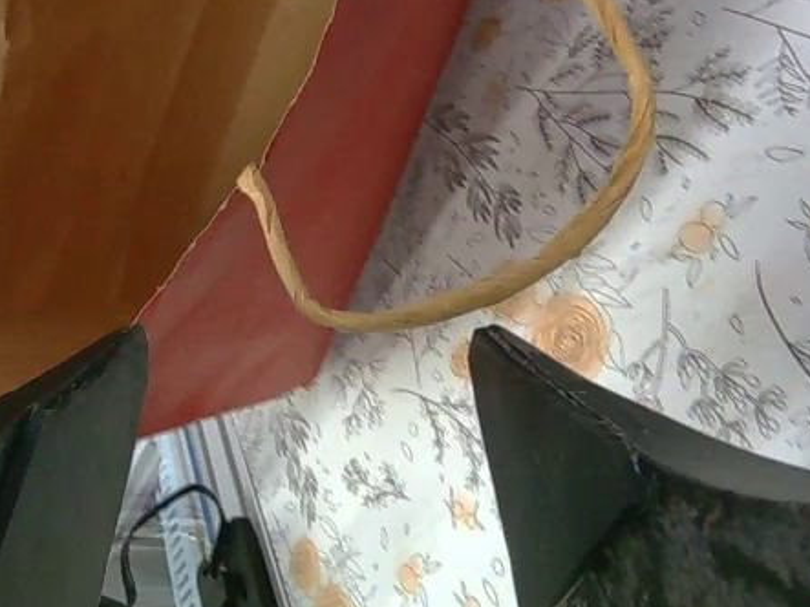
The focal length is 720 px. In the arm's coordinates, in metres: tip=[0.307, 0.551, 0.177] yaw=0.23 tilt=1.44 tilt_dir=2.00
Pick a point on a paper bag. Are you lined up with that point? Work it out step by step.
Paper bag: at (26, 30)
Going straight down, the gripper lands at: (733, 435)
Offset right in the image ≈ -0.118 m
Offset up in the image ≈ 0.152 m
Image right, in the arm's axes = (cos(yaw), sin(yaw)) = (cos(0.23), sin(0.23)) = (0.974, 0.228)
Image up, in the arm's axes = (-sin(yaw), cos(yaw)) = (-0.228, 0.974)
Move = offset right * image right + offset up * image up = -0.118 * (0.974, 0.228) + 0.152 * (-0.228, 0.974) = (-0.150, 0.121) m
Goal = tip + move = (0.307, 0.551) + (-0.150, 0.121) = (0.157, 0.672) m
Distance to move = sqrt((-0.150)^2 + 0.121^2) = 0.193 m
Lined up (within 0.02 m)? 0.193 >= 0.02, so no
